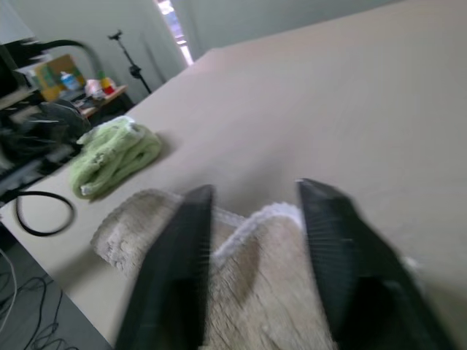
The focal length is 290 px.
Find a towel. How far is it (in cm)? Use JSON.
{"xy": [120, 146], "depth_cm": 44.7}
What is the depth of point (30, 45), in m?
0.238
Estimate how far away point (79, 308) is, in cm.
28.5
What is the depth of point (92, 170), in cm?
44.1
